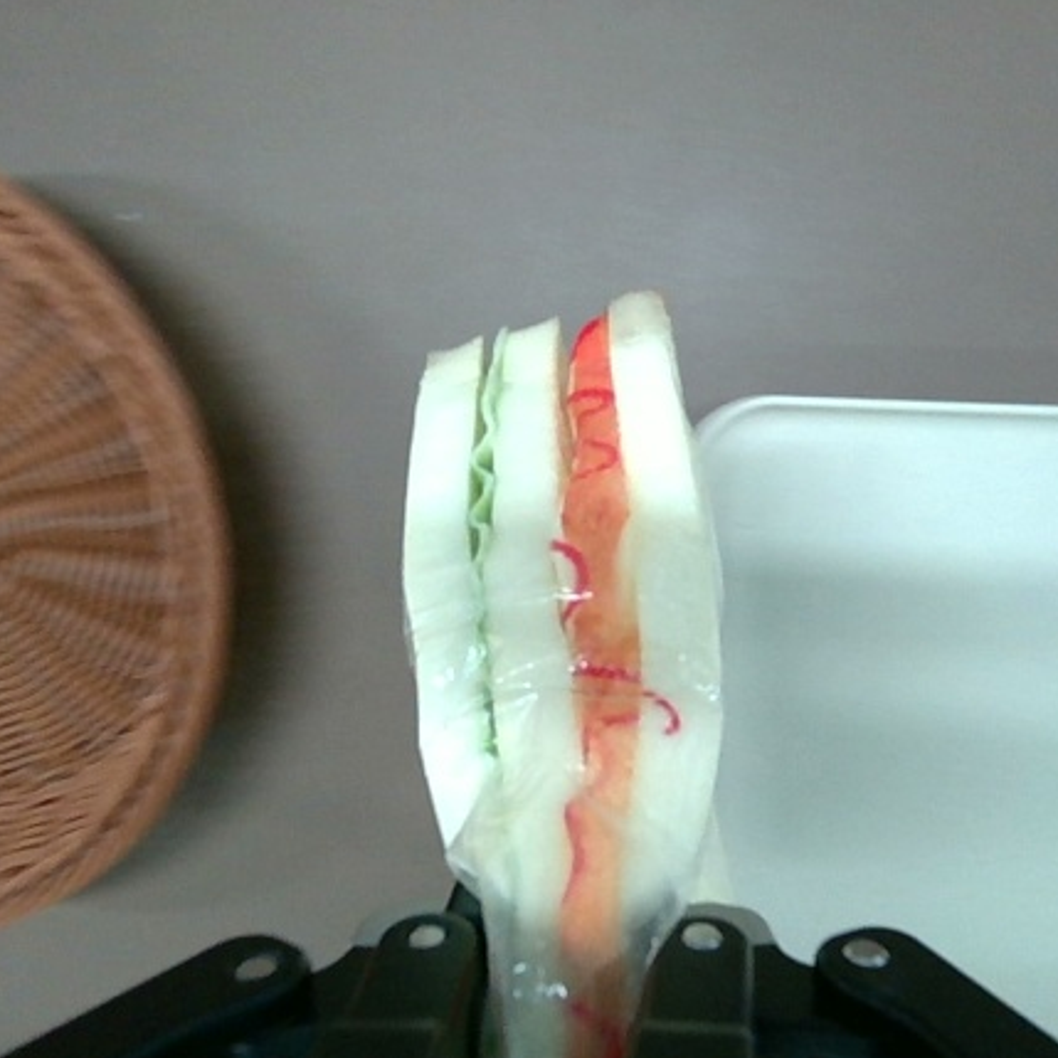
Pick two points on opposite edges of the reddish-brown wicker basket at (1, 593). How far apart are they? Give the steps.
Physical size ≈ 24.1 cm
Edge pixels: (41, 208), (41, 906)
Size in the image = 906 − 208 = 698 px
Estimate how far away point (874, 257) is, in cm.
33.7
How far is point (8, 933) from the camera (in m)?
0.410
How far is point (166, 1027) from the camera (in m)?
0.100
